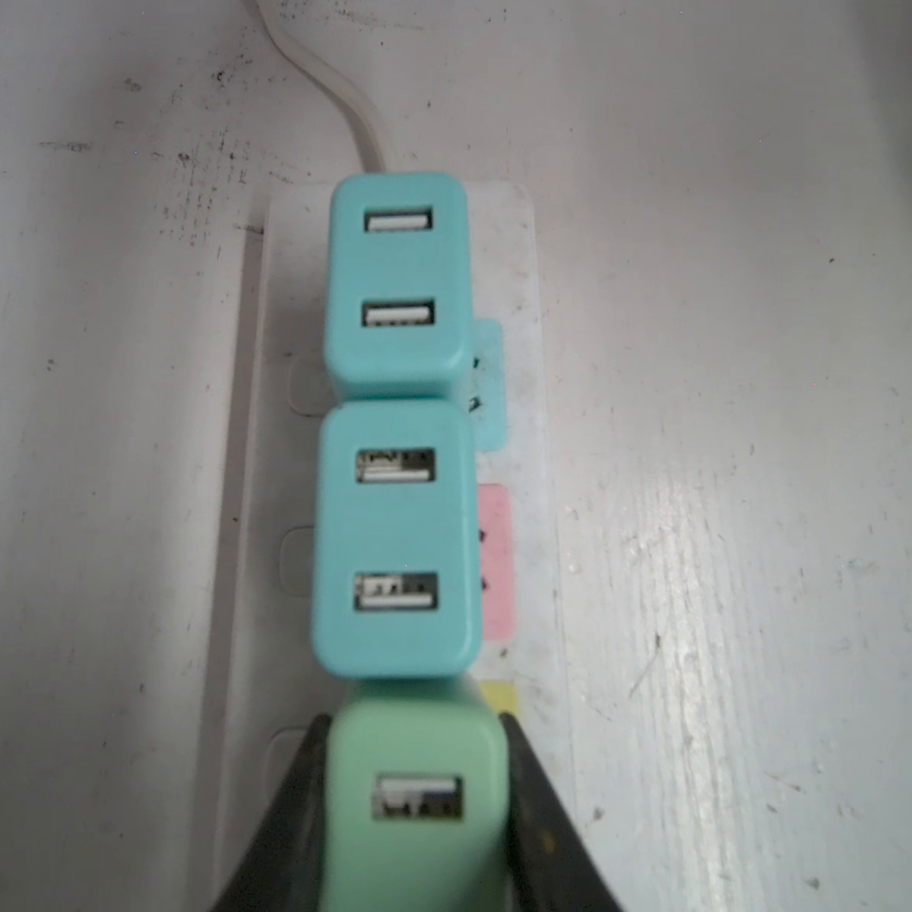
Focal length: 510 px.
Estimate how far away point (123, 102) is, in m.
0.187
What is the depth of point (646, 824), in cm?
13.2
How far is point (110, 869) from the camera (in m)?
0.132
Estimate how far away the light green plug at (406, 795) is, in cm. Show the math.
Physical size ≈ 2.4 cm
Endpoints: (325, 795), (508, 795)
Size in pixels = 508 - 325 = 183 px
Depth = focal length * physical size / size in pixels = 510 * 2.4 / 183 = 6.7 cm
